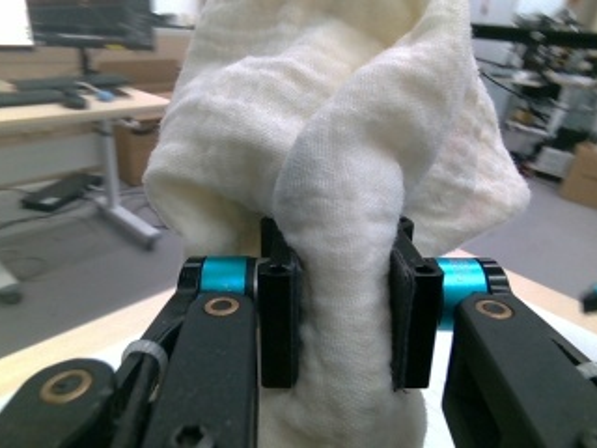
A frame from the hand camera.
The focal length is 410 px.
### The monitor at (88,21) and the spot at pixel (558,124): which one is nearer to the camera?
the monitor at (88,21)

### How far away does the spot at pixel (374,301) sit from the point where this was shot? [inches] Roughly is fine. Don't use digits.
three inches

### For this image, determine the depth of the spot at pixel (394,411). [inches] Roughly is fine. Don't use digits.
three inches

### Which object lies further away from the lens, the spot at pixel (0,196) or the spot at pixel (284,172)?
the spot at pixel (0,196)

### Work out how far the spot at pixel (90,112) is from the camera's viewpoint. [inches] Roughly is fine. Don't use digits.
fifty-two inches

